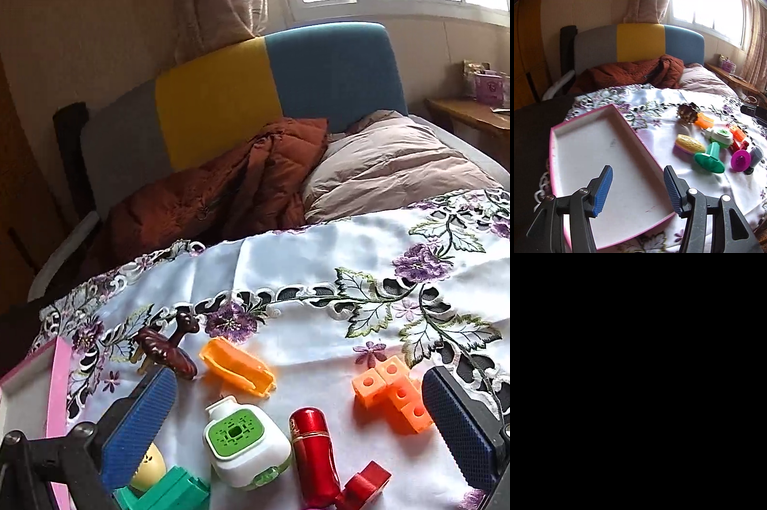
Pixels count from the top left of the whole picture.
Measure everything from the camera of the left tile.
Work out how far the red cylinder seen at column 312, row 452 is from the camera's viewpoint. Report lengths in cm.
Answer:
15.4 cm
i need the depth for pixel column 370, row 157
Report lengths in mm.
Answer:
508 mm
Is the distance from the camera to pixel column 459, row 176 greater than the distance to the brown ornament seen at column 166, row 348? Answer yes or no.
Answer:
yes
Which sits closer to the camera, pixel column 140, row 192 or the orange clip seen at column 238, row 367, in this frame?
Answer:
the orange clip seen at column 238, row 367
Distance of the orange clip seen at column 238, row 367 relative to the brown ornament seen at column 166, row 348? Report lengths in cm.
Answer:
6.3 cm
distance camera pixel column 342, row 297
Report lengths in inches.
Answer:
11.1 in
